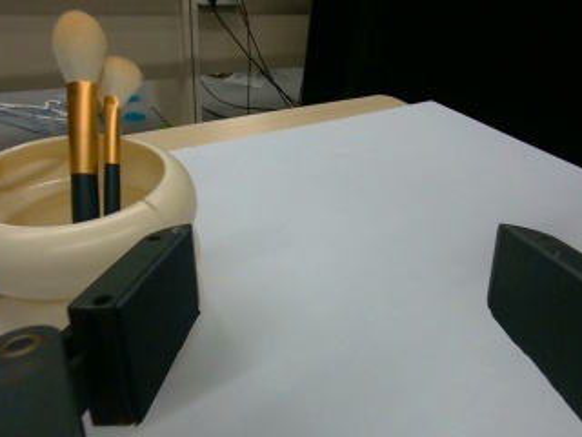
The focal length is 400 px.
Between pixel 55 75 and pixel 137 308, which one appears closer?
pixel 137 308

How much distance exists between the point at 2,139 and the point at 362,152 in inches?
72.12

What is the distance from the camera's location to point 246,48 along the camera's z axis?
67.58 inches

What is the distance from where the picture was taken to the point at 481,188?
40.8 cm

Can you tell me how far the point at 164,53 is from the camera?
5.198ft

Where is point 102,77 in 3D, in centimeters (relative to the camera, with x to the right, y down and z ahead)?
(-9.6, -7.2, 20.6)

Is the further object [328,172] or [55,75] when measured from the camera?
[55,75]

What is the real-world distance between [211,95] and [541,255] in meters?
2.40

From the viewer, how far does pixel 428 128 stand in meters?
0.53

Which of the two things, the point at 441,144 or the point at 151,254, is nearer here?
the point at 151,254

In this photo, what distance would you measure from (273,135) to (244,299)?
0.828 ft

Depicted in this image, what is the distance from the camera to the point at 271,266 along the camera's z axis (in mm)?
287

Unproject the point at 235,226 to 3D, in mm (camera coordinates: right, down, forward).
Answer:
(-44, 7, 322)

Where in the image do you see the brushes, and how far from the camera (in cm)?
[84, 119], 20.0 cm

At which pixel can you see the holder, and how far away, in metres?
[39, 246], 0.148 metres

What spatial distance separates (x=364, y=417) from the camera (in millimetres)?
201

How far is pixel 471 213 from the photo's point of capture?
0.37 meters

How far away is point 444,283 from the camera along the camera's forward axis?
288 mm

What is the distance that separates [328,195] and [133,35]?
143.4 centimetres
